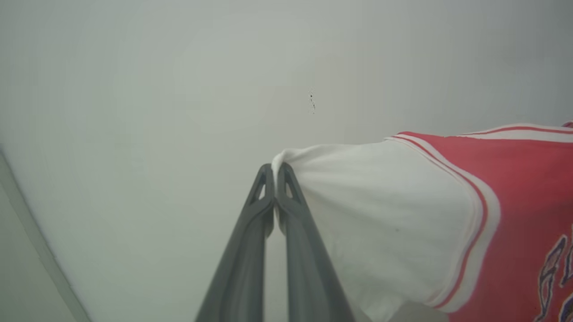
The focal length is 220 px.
| the spot at (191, 256) observed depth | 22.8 inches |
| d(the spot at (290, 49), the spot at (356, 29)) | 7.5 inches |
| the spot at (368, 135) camera depth | 23.8 inches |
| the spot at (189, 298) distance to camera | 23.0 inches |
| estimated depth of the spot at (290, 49) | 22.8 inches |
